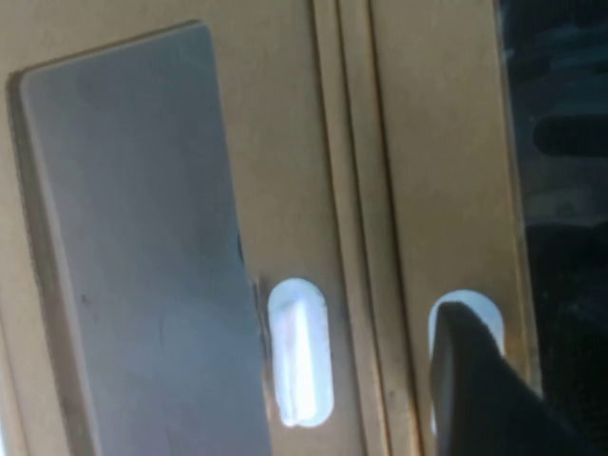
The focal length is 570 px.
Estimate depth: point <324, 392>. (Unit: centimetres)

The camera is 14.4 cm from point <324, 392>.

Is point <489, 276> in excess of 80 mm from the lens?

yes

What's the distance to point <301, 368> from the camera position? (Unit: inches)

Around 5.6 in.

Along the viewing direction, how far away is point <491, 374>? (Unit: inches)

Looks like 3.3 in.

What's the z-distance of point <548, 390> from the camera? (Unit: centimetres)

11.7 cm, roughly.

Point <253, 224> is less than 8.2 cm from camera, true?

no

